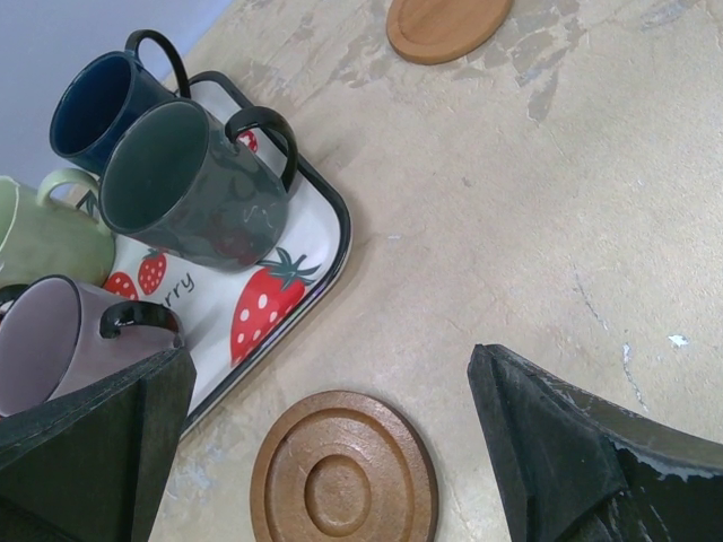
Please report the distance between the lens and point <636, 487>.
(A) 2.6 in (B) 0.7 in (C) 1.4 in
(A)
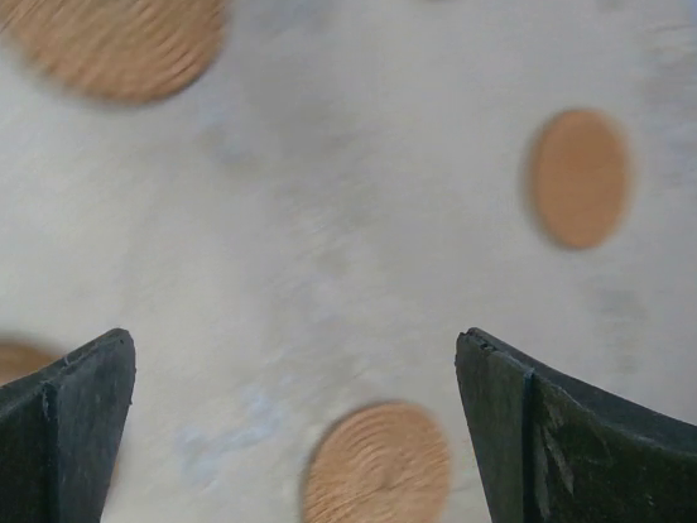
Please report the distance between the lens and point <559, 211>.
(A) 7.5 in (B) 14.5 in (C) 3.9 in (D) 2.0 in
(B)
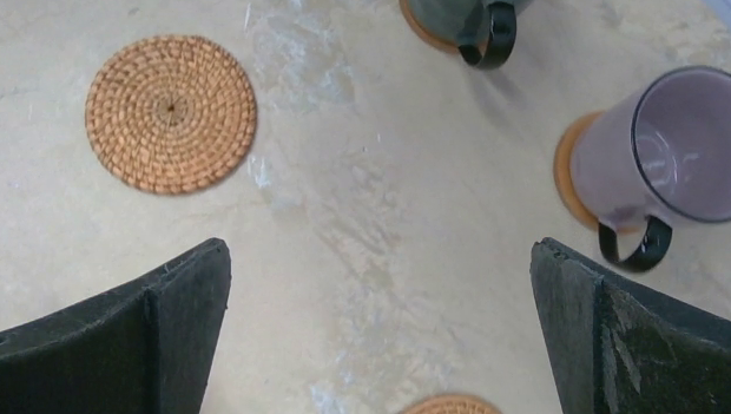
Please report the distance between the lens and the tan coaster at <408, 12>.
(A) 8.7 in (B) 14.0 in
(B)
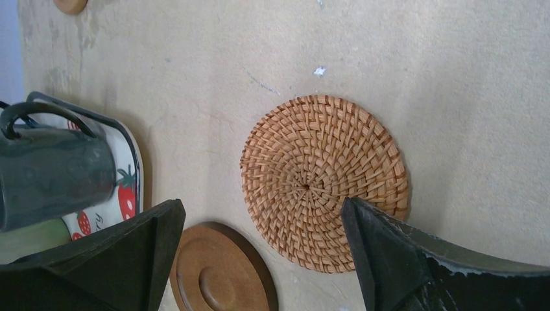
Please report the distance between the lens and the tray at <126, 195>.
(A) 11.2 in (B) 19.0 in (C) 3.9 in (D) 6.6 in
(A)
